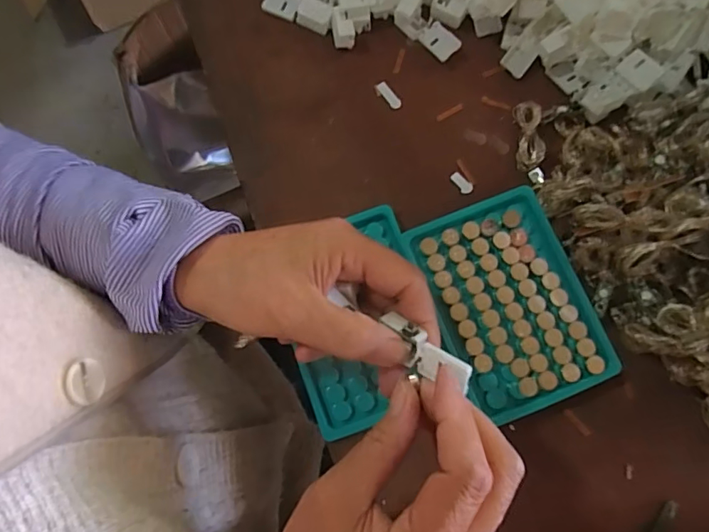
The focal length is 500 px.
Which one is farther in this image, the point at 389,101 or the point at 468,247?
the point at 389,101

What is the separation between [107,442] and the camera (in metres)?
0.25

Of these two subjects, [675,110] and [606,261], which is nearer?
[606,261]

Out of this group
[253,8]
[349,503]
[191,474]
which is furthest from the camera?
[253,8]

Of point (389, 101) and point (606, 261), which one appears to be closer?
point (606, 261)

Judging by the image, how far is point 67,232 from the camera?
0.895 ft

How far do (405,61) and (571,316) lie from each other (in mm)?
219

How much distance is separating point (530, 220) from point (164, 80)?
2.763 feet

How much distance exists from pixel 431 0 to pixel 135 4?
0.96m

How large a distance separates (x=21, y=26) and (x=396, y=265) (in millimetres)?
1515

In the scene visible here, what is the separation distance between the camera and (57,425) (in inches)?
8.87

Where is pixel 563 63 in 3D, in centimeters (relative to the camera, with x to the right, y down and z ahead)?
(15.5, -15.0, 37.0)

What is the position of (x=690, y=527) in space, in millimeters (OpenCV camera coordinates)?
(205, 160, 306)

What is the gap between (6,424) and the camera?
0.21m

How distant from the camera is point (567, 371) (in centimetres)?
30.7

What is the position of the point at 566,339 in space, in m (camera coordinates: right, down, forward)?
(0.132, 0.046, 0.311)

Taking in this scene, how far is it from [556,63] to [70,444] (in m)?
0.39

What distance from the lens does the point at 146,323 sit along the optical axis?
25.9 cm

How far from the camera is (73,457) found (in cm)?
23.5

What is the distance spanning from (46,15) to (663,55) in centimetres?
143.2

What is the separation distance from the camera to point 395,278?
0.25 m

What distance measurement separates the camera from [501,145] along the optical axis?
0.36 metres

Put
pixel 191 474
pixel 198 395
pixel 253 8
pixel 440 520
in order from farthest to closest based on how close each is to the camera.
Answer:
pixel 253 8 → pixel 198 395 → pixel 191 474 → pixel 440 520
